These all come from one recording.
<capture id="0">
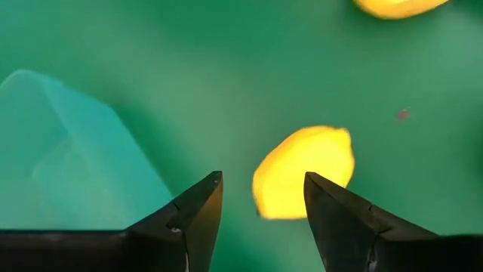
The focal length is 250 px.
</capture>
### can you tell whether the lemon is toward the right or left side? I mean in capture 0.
right

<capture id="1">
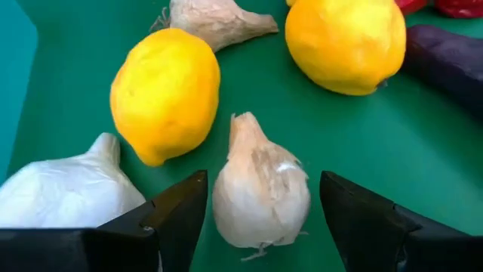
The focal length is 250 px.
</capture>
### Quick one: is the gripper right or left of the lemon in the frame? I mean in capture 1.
right

